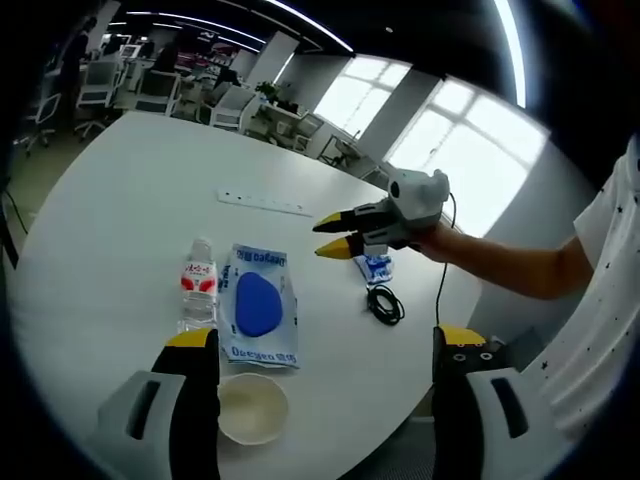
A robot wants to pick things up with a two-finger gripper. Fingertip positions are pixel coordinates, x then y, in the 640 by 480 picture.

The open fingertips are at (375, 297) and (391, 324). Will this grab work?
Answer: No

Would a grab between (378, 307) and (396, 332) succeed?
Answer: No

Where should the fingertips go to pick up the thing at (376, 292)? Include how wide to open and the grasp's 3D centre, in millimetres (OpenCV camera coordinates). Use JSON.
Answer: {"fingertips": [[383, 304], [401, 330]], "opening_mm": 80, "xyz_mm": [160, 192, 465]}

